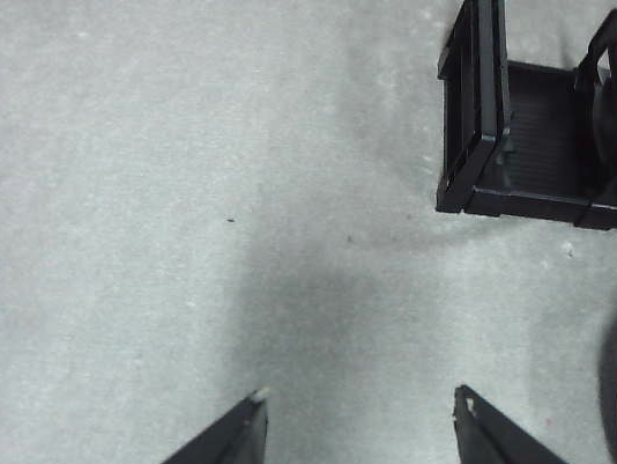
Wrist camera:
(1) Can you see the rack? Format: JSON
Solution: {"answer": true}
